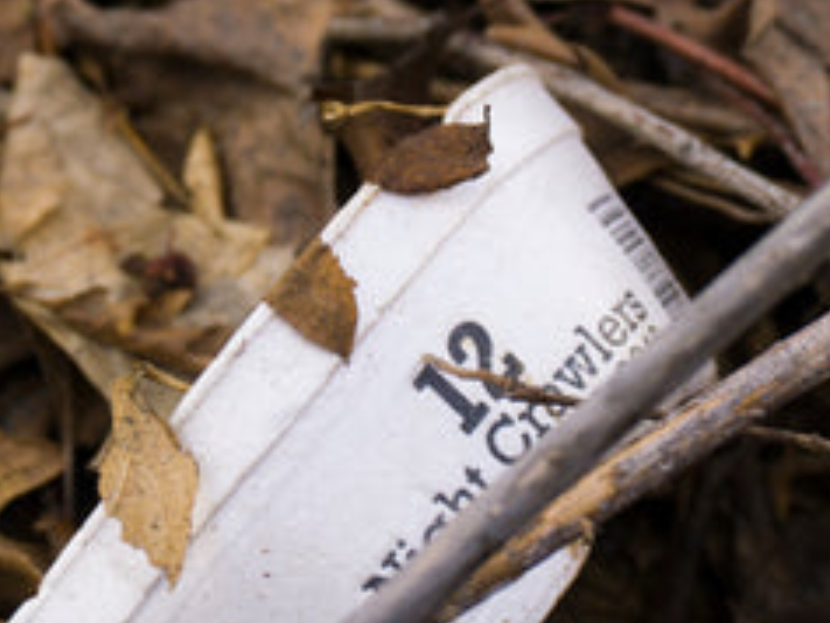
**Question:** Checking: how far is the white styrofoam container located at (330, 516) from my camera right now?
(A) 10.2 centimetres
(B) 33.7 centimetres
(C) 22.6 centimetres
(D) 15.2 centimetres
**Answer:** C

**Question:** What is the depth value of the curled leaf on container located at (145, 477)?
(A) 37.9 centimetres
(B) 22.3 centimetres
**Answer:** B

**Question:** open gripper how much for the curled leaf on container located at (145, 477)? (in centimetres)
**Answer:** 1.1 centimetres

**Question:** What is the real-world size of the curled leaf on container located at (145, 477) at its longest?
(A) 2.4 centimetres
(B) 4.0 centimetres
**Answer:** A

